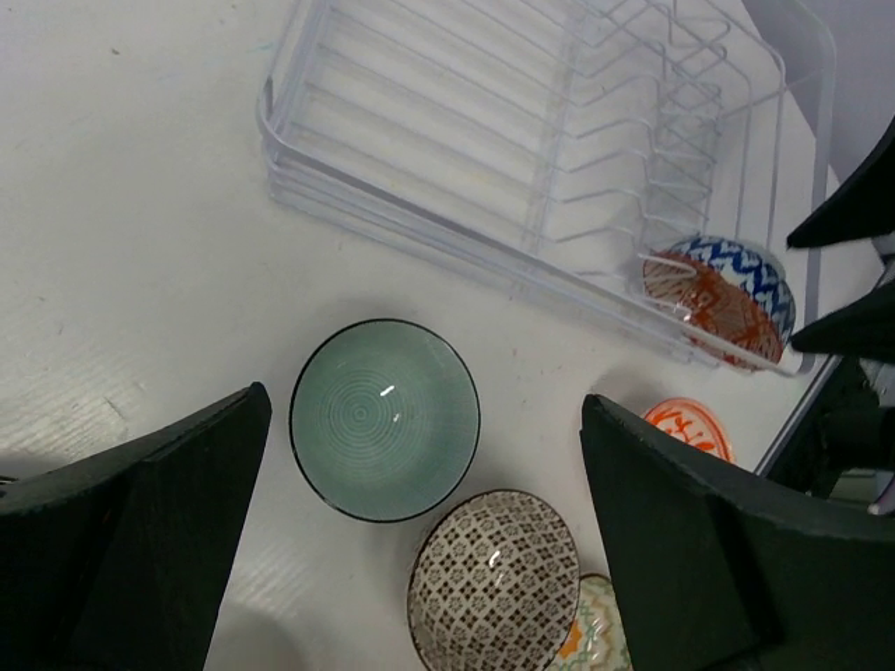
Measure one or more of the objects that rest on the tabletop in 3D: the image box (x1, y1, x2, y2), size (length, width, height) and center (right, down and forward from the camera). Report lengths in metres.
- green plate: [289, 320, 480, 521], [0.109, 0.107, 0.054], [-0.043, 0.050, 0.331] m

